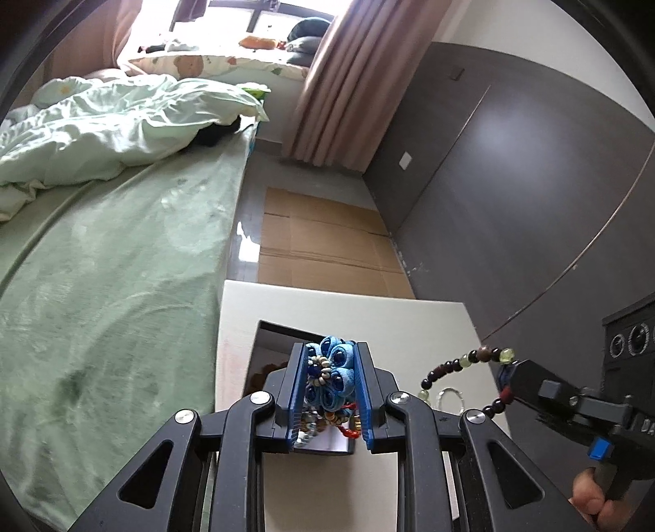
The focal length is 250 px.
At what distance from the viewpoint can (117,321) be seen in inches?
8.21

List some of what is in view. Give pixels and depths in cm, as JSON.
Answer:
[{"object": "black box", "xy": [278, 340], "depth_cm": 24.9}]

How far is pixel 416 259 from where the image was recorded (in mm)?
1093

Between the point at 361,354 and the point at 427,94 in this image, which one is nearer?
the point at 361,354

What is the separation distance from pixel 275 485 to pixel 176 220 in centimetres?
38.1

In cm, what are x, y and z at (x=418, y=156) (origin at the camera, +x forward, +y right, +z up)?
(109.9, 45.4, 65.1)

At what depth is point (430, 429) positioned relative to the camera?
0.062 m

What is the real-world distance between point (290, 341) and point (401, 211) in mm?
1152

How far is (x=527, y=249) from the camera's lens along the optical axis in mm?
581

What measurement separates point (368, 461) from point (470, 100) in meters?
1.254

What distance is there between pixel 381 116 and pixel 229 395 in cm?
161.0

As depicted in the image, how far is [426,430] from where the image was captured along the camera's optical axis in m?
0.062

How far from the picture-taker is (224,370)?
0.236 m

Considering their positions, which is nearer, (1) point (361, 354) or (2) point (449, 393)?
(1) point (361, 354)

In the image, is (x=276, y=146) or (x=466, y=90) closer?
(x=466, y=90)

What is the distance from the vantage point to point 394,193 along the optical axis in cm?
129.7

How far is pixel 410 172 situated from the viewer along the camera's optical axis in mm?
1162

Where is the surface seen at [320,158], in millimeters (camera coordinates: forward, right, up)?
(1422, -52, 778)
